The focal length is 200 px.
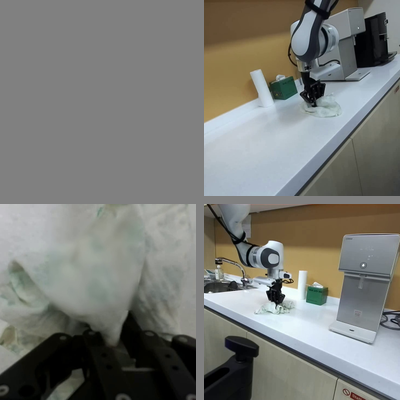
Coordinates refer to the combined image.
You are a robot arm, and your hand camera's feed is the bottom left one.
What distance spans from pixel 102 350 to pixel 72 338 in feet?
0.082

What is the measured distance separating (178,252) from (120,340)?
0.243 ft

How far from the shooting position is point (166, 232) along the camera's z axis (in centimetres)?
14.3

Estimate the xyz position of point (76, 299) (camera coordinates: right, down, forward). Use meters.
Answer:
(-0.015, -0.002, 0.139)

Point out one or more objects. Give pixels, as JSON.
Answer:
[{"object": "towel", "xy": [95, 275]}]

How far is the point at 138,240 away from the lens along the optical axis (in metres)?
0.142

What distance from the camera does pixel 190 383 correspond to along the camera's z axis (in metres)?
0.081

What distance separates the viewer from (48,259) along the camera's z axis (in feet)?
0.478

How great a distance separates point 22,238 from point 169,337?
12.7 centimetres

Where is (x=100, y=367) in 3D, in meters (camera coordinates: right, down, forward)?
(0.001, 0.029, 0.089)

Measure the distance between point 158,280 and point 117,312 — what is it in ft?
0.117

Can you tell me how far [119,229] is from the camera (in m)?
0.141

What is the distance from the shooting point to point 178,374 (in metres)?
0.087

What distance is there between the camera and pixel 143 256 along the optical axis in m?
0.144

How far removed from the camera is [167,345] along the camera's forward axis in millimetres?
128
